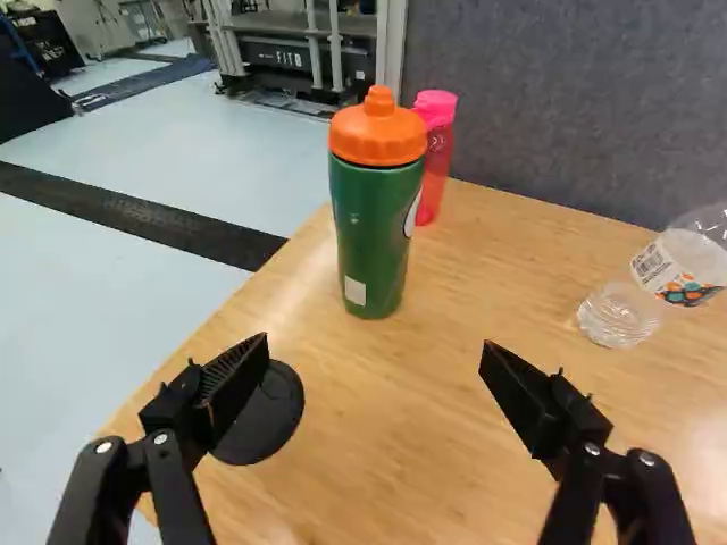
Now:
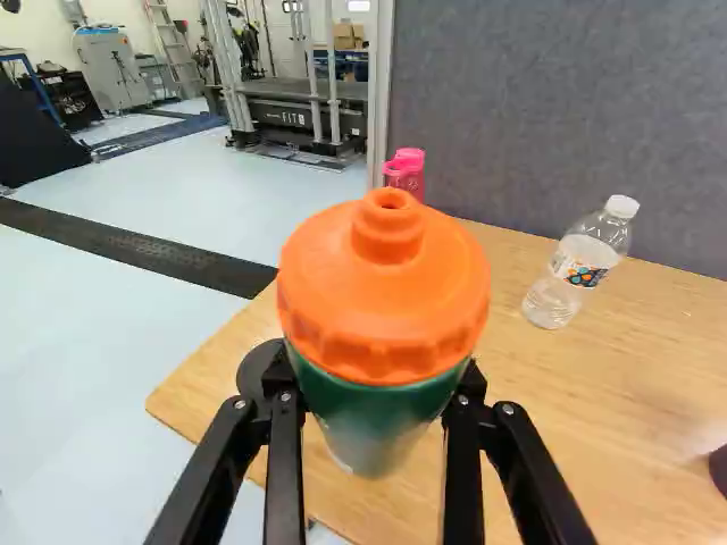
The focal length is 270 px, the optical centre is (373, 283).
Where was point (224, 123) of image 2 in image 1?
[213, 66]
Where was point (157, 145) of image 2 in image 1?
[142, 94]
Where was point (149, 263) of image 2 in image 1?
[137, 229]
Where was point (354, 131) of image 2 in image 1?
[359, 74]
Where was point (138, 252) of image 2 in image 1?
[125, 216]
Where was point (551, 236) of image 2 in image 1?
[603, 213]
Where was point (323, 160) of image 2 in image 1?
[323, 110]
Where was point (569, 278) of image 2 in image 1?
[665, 294]
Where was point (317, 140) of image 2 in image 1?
[317, 85]
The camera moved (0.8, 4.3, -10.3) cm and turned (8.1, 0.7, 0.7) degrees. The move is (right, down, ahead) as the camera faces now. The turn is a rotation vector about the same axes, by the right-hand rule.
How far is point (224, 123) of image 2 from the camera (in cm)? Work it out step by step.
In image 1: (213, 66)
Lens distortion: small
Corrected for the turn = (213, 66) rotated by (-8.1, -0.7, -0.7) degrees = (222, 123)
Parallax in x = 222 - 224 = -2 px, too small to triangulate
Depth ≈ 407.4 cm
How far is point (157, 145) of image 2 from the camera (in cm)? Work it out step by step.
In image 1: (142, 94)
Lens distortion: small
Corrected for the turn = (142, 94) rotated by (-8.1, -0.7, -0.7) degrees = (153, 147)
Parallax in x = 153 - 157 = -4 px, too small to triangulate
Depth ≈ 324.5 cm
